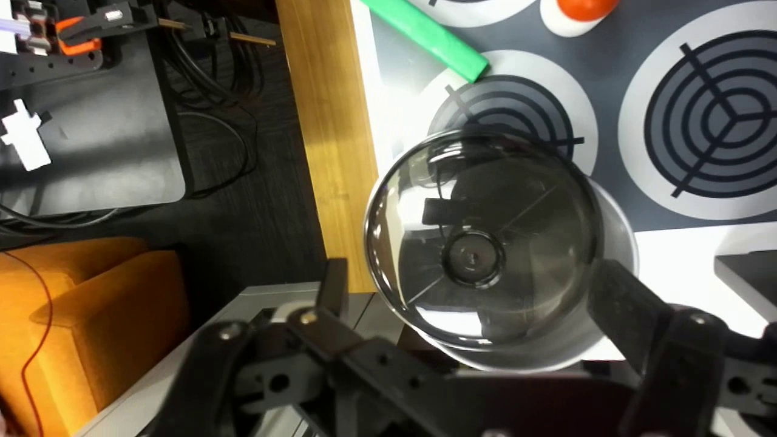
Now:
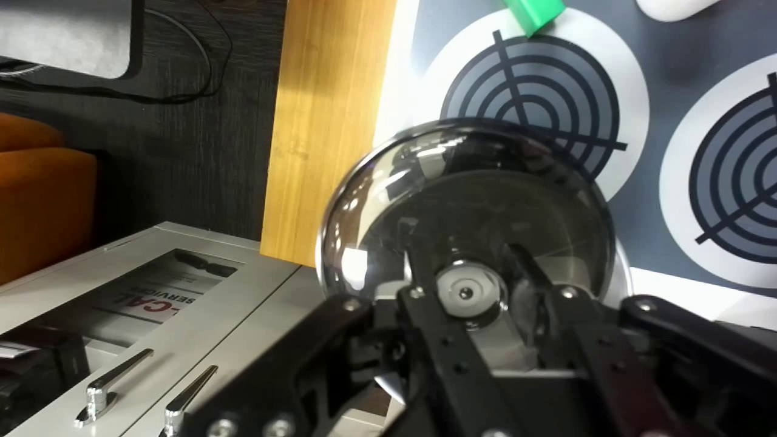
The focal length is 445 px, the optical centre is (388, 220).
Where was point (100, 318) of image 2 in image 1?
hidden
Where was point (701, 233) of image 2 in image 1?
[674, 188]
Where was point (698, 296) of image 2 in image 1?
[693, 240]
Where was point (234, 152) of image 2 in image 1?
[286, 208]
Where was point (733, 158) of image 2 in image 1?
[677, 121]
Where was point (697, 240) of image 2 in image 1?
[673, 195]
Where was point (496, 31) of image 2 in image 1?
[447, 86]
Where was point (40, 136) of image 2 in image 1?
[129, 248]
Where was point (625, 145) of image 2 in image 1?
[582, 139]
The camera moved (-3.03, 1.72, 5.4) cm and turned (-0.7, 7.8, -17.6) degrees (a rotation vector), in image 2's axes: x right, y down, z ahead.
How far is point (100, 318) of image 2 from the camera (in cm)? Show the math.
Same point in image 1: hidden, so can't triangulate
Depth ≈ 96.8 cm
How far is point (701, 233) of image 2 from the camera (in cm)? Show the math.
Same point in image 1: (674, 188)
Lens distortion: small
Corrected for the turn = (674, 188) rotated by (0.7, -7.8, 17.6) degrees = (593, 258)
Parallax in x = 593 − 701 = -108 px
Pixels from centre = 593 − 388 = 205 px
Depth = (focal length × move right − pixels from centre × move ahead) / parallax = (445 × (-3.03) − 205 × 5.4) / (-108) = (-1348.35 − 1107) / (-108) = -2455.35 / (-108) = 22.7 cm
